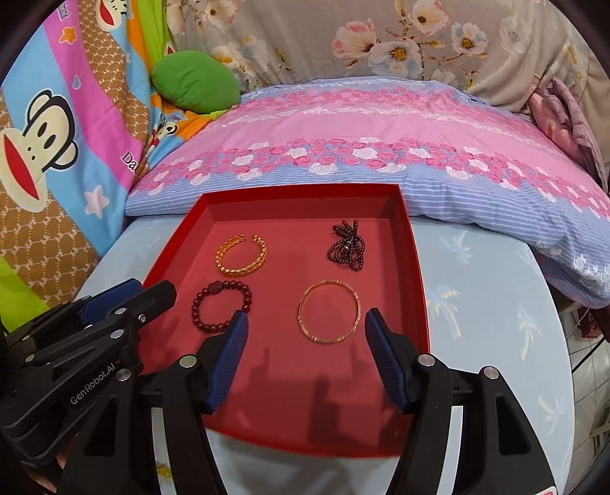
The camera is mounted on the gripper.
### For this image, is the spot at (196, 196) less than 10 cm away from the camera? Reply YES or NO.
NO

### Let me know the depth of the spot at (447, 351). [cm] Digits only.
15.6

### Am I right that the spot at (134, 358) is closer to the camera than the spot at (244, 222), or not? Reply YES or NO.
YES

